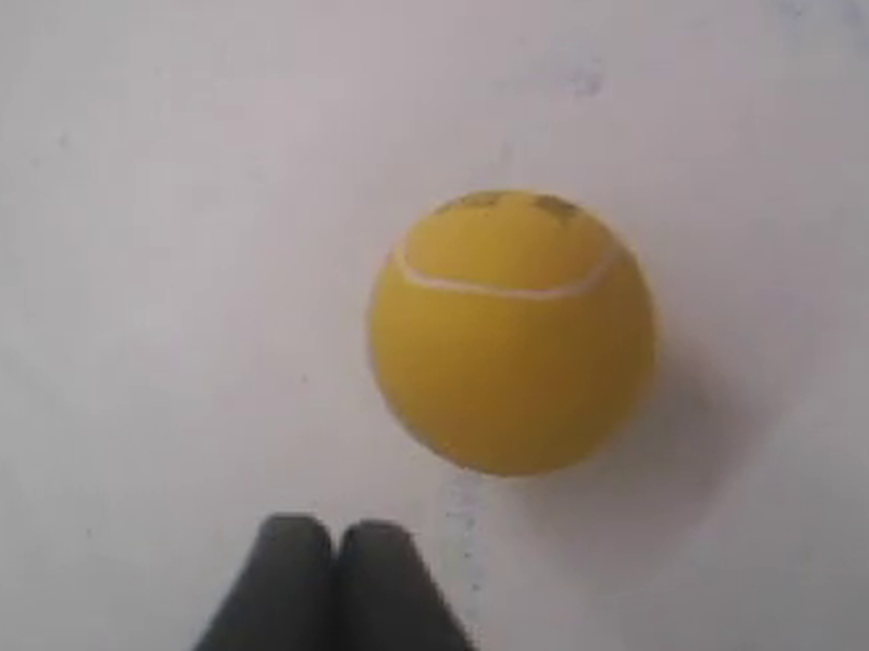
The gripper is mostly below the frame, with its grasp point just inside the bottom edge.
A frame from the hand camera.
Is the yellow tennis ball left or right of the robot hand?
Right
